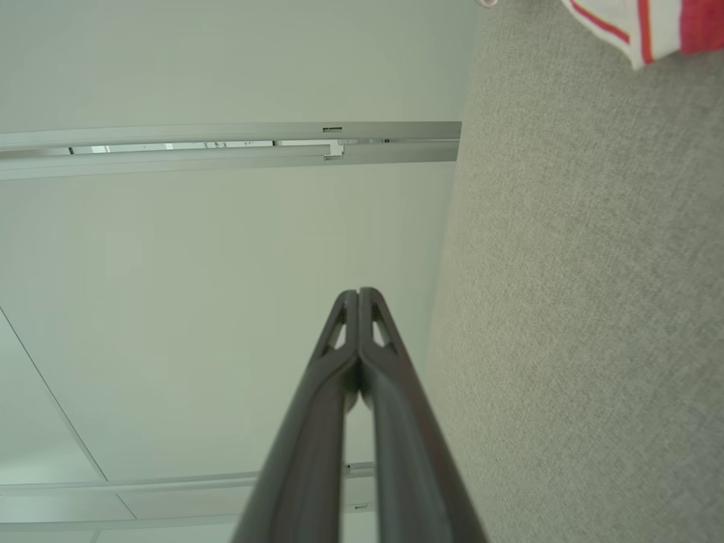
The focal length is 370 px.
The image puts the garment at (664, 26) at a depth of 111 mm.
From the viewpoint of this photo, the point at (526, 200) is 229 mm away.
From where the picture was taken, the point at (39, 294) is about 736 mm away.
